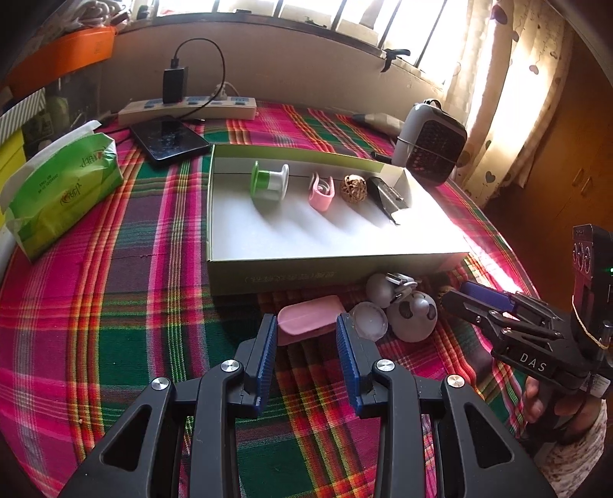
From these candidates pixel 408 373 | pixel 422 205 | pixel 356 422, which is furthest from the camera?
pixel 422 205

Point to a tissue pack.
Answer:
(61, 192)

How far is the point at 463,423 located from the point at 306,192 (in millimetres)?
234

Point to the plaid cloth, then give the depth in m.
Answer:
(115, 307), 0.117 m

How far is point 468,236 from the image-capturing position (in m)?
0.301

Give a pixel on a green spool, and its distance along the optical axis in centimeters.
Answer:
[268, 183], 20.0 centimeters

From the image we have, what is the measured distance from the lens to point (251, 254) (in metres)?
0.172

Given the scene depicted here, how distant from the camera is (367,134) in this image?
18.39 inches

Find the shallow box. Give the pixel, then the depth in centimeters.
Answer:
(330, 274), 15.7 centimeters

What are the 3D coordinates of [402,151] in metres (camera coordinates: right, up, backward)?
(0.151, 0.170, -0.320)

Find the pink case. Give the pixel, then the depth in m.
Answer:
(310, 320), 0.130 m

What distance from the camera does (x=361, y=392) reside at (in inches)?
2.75

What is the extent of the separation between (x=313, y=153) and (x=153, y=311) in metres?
0.212

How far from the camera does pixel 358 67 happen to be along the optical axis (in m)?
0.442

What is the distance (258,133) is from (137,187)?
192 mm

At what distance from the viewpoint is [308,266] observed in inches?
5.64

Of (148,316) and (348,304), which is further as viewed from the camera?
(348,304)

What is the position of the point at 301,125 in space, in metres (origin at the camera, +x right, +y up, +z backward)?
(-0.010, 0.253, -0.388)

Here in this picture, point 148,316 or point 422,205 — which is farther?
point 422,205

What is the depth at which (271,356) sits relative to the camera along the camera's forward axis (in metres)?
0.093

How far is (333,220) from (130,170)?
234 millimetres

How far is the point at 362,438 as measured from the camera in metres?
0.110
